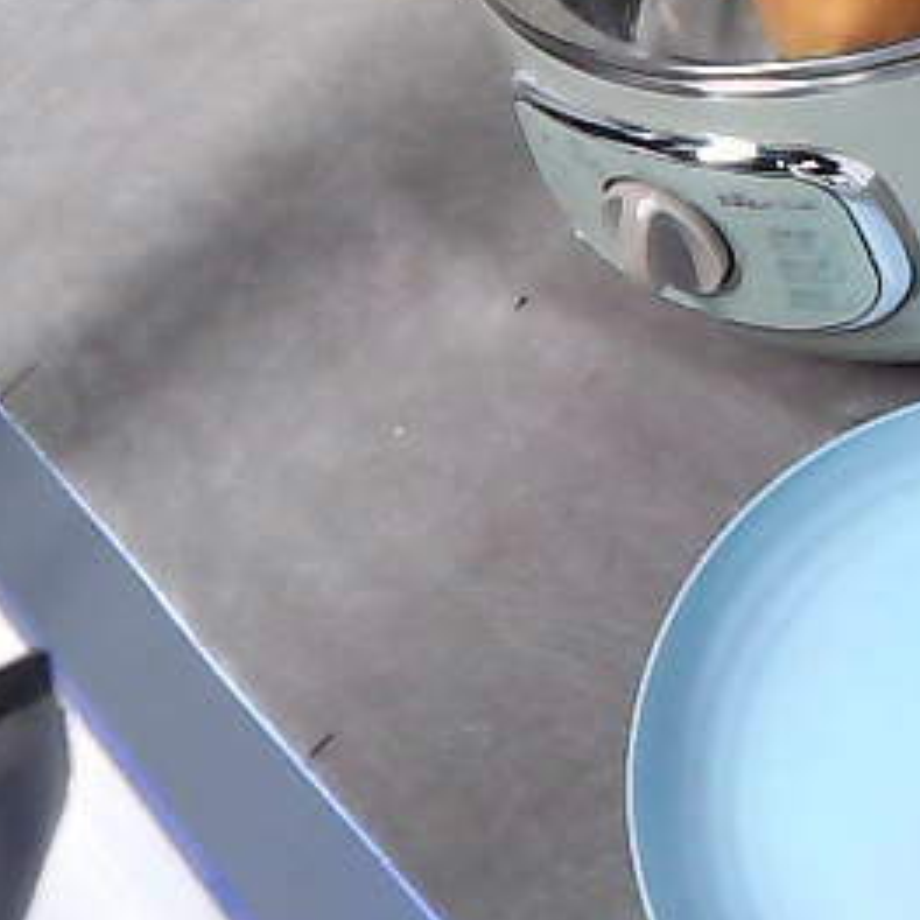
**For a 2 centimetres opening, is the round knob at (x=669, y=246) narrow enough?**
no

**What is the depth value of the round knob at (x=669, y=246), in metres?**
0.410 metres

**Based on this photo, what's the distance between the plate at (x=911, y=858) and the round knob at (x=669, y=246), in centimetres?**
16.5 centimetres

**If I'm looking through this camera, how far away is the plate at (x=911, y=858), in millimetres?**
389 millimetres

